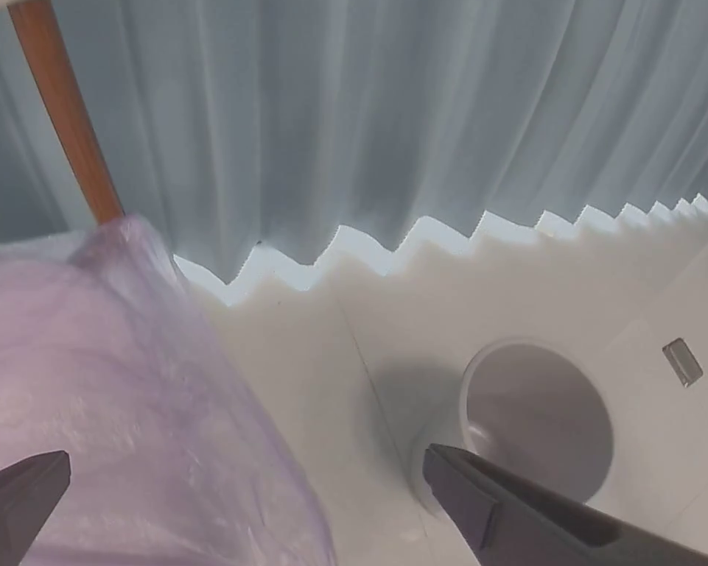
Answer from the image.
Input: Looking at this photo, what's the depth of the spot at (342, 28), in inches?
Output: 17.4
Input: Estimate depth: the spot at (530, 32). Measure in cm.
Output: 58.8
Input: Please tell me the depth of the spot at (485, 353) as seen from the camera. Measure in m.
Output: 0.479
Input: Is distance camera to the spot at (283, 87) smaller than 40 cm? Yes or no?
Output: no
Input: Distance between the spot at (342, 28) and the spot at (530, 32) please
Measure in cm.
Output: 37.2
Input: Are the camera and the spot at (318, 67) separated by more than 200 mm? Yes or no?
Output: yes
